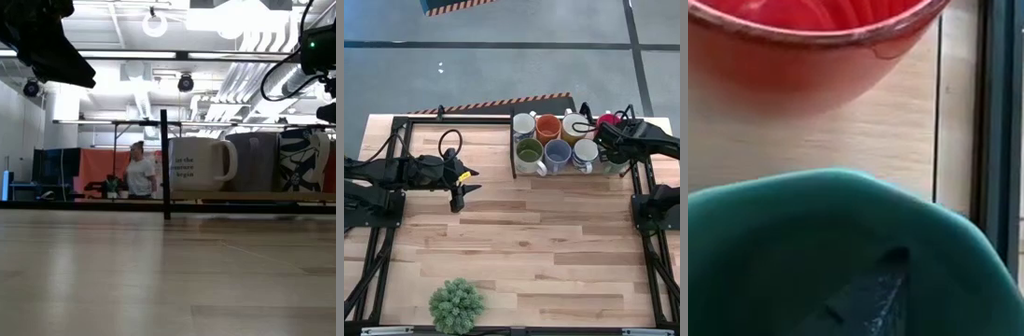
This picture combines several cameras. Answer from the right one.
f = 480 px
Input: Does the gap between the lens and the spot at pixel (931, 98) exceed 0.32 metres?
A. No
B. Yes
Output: A
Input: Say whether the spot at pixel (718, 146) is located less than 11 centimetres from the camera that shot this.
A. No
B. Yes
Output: A
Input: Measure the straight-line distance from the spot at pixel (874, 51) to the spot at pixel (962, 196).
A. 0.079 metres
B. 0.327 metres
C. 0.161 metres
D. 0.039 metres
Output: C
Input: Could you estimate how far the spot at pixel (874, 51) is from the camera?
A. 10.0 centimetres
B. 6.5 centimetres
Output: A
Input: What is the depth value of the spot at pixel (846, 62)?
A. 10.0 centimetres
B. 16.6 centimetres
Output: A
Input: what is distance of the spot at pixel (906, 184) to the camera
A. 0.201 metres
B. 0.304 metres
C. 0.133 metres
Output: A
